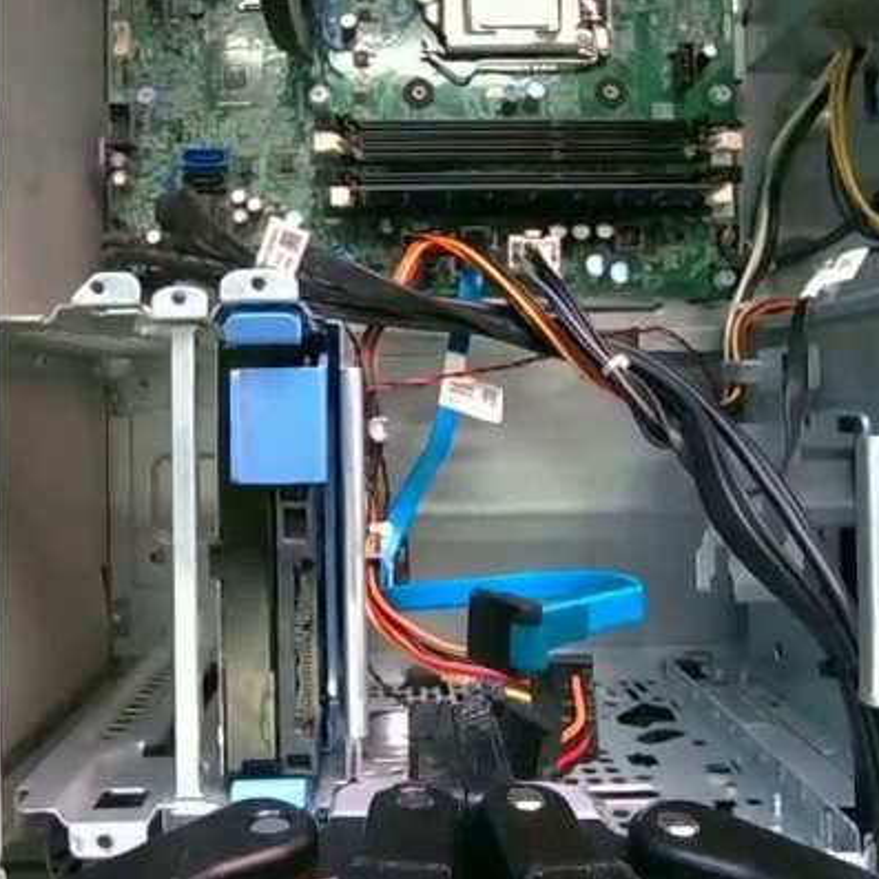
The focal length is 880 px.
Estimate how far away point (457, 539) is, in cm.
35.5
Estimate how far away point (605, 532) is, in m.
0.36
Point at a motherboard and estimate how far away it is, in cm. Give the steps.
Location: (379, 52)
Edge pixels: (109, 79), (736, 79)
Apparent span = 736 - 109 = 627 px
Real span ~ 24.3 cm
Depth = focal length * real span / apparent span = 880 * 24.3 / 627 = 34.1 cm
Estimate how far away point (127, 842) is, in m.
0.19
